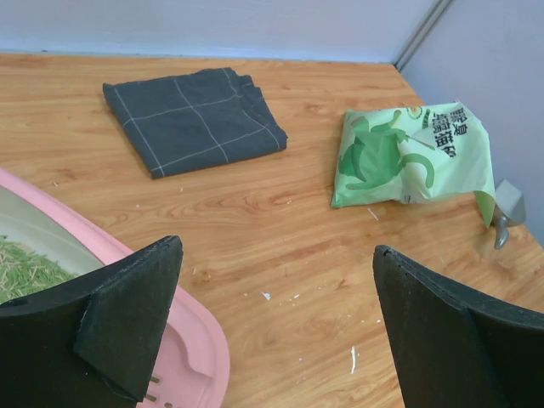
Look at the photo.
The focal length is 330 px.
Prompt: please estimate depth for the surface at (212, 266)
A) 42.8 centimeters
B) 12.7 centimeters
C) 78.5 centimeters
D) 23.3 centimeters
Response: A

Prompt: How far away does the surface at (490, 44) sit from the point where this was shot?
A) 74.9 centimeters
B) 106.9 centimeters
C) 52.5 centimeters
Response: A

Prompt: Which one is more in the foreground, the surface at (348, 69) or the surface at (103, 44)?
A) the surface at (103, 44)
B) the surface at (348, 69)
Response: A

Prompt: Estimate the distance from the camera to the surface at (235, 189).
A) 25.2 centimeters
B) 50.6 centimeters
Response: B

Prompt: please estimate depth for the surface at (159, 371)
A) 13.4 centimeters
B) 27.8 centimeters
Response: B

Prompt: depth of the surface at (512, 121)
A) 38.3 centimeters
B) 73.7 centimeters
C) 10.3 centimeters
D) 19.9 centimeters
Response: B

